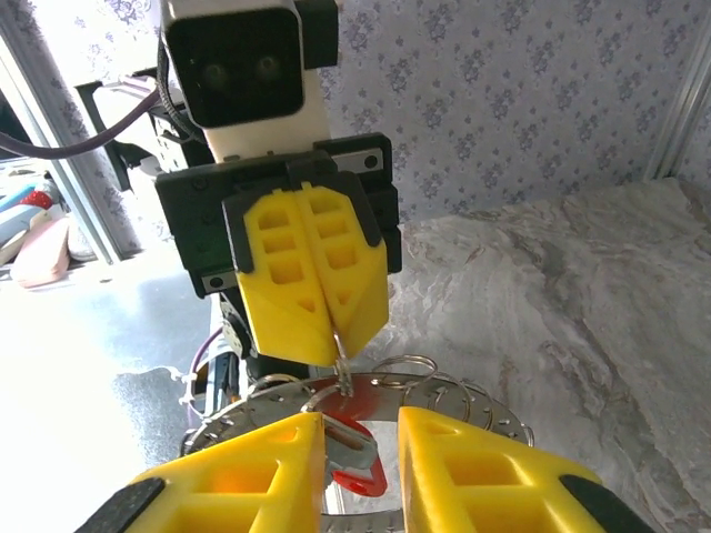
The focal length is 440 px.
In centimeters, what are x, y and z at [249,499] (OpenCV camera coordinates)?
(-1.5, 3.2, 6.0)

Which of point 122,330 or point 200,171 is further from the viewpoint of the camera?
point 122,330

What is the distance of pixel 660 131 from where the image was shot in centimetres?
80.5

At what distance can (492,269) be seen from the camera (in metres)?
0.630

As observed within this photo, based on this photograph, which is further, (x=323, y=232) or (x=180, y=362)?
(x=180, y=362)

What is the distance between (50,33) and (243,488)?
659 mm

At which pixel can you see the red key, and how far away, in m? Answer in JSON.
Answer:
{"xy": [353, 458], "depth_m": 0.128}

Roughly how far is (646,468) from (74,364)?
643 millimetres

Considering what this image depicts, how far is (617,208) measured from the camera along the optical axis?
731 mm

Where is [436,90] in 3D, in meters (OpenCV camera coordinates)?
(0.122, -0.273, 0.668)

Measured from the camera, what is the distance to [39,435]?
46.9 centimetres

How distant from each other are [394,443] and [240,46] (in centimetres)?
39.2

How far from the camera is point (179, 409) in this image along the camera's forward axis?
482 mm

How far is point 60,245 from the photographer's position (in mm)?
703

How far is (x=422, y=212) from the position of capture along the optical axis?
0.801 metres

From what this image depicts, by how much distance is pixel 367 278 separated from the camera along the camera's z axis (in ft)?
0.458

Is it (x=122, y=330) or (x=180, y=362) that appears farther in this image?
(x=122, y=330)

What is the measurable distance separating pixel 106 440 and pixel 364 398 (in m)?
0.447

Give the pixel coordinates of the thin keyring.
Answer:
(391, 362)
